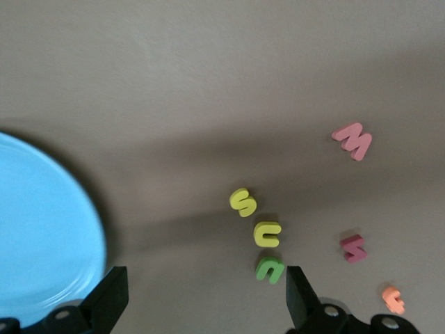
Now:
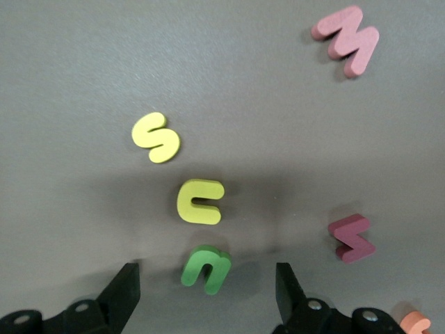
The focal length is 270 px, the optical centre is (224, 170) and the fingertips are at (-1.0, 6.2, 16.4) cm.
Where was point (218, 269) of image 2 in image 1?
[277, 270]
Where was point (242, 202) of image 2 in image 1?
[290, 232]
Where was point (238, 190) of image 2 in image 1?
[287, 226]
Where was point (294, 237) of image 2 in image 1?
[319, 249]
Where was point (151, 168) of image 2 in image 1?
[239, 217]
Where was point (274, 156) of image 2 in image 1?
[308, 205]
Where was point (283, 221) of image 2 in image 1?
[313, 241]
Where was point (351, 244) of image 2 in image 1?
[353, 252]
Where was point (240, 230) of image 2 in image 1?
[289, 247]
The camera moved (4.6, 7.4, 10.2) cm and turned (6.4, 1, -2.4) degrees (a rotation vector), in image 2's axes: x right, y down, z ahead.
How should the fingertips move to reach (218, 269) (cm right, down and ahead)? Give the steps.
Match in image 1: (277, 270)
Lens distortion: small
Corrected for the turn = (277, 270) rotated by (-6.4, -1, 2.4) degrees = (270, 308)
Disparity in x = 270 - 218 = 52 px
Pixels from centre = 270 - 224 = 46 px
Depth = (focal length * move right - pixels from centre * move ahead) / disparity = (270 * 4.6 - 46 * 10.2) / 52 = (1242 - 469.2) / 52 = 772.8 / 52 = 14.9 cm
Right of the camera = (x - centre x) * depth / focal length = (218 - 224) * 14.9 / 270 = -0.3 cm
Down from the camera = (y - centre y) * depth / focal length = (269 - 170) * 14.9 / 270 = 5.5 cm
From the fingertips = (right, down, depth) - fingertips = (-0.3, 5.5, 14.9) - (-1.0, 6.2, 16.4) = (0.7, -0.7, -1.5) cm
Would the fingertips close on that exact spot? yes
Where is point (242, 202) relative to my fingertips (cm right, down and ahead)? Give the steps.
Match in image 1: (290, 232)
Lens distortion: small
Corrected for the turn = (290, 232) rotated by (-6.4, -1, 2.4) degrees = (284, 267)
Disparity in y = 267 - 202 = 65 px
Pixels from centre = 267 - 170 = 97 px
Depth = (focal length * move down - pixels from centre * move ahead) / disparity = (270 * 7.4 - 97 * 10.2) / 65 = (1998 - 989.4) / 65 = 1008.6 / 65 = 15.5 cm
Right of the camera = (x - centre x) * depth / focal length = (242 - 224) * 15.5 / 270 = 1.0 cm
Down from the camera = (y - centre y) * depth / focal length = (202 - 170) * 15.5 / 270 = 1.8 cm
From the fingertips = (right, down, depth) - fingertips = (1.0, 1.8, 15.5) - (-1.0, 6.2, 16.4) = (2.0, -4.4, -0.9) cm
Would the fingertips close on that exact spot? no
